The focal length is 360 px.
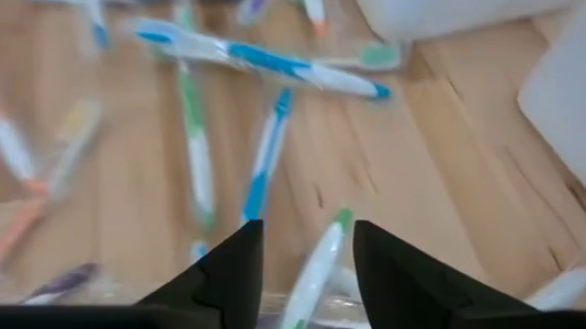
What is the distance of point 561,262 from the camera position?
0.696ft

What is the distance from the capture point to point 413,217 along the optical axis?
22.1 cm

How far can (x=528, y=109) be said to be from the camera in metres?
0.249

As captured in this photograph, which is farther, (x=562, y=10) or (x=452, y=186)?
(x=562, y=10)

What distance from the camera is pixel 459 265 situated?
20.9 centimetres

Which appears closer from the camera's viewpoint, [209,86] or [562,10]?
[209,86]

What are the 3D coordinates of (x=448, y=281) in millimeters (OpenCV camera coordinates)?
(29, 22, 68)

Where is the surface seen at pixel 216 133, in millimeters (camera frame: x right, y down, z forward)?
(-53, -21, 243)

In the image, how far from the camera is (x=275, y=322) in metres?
0.190

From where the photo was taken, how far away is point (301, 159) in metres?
0.236

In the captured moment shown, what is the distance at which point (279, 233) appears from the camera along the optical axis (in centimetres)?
21.3

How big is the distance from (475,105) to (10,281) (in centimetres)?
31.9

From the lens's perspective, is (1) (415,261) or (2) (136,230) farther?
(2) (136,230)

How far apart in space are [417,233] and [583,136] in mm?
111

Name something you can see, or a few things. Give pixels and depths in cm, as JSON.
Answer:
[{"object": "green-and-white toothbrush", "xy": [316, 273], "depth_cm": 19.0}]

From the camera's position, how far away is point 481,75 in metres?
0.273

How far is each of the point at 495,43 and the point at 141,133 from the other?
0.277m

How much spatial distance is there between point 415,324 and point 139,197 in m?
0.193
